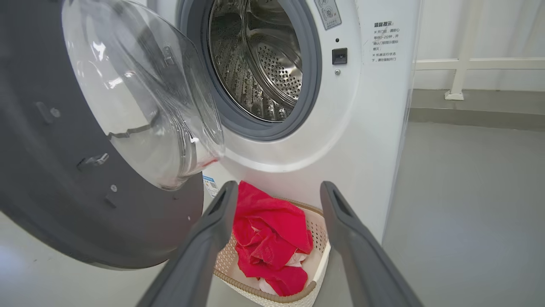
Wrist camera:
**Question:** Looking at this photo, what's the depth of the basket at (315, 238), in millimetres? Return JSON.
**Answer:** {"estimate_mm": 520}

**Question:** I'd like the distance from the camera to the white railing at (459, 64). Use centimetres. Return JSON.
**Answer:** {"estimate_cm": 92.0}

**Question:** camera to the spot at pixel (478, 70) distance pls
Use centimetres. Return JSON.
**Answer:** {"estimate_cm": 95.6}

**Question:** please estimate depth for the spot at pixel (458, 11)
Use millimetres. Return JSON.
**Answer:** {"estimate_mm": 844}

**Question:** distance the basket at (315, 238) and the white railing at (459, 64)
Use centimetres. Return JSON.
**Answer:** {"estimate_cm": 107.9}

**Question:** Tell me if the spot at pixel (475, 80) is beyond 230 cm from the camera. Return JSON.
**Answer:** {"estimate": false}

